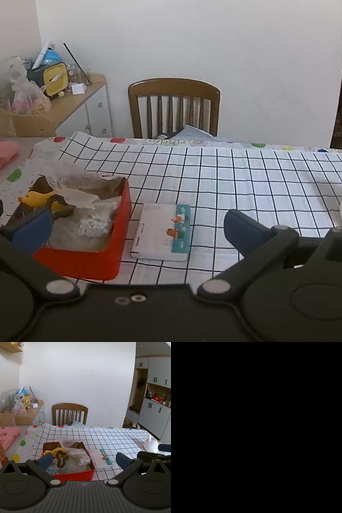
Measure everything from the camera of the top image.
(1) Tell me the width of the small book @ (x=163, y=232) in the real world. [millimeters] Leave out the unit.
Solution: 88
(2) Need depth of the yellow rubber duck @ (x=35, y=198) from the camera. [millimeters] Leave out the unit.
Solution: 428
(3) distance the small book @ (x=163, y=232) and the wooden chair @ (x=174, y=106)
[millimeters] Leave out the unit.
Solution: 979
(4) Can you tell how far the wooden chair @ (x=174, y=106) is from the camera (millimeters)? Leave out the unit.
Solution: 1305
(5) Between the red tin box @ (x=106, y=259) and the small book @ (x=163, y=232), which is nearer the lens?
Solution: red tin box
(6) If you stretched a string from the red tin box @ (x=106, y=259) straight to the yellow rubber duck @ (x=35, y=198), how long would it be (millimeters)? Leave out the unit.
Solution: 179
